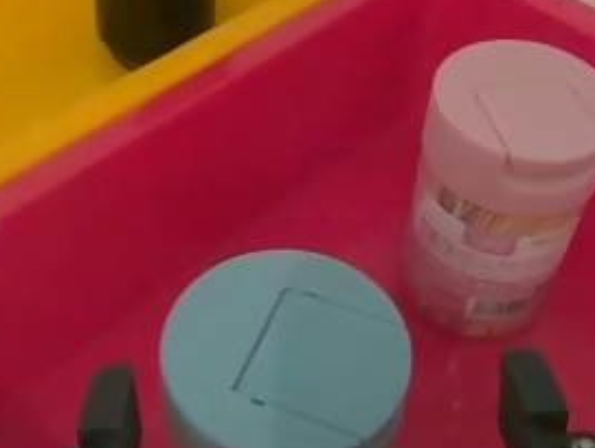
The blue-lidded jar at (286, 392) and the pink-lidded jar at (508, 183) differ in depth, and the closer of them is the blue-lidded jar.
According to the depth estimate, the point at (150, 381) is 25 centimeters from the camera.
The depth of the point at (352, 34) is 27 centimeters.
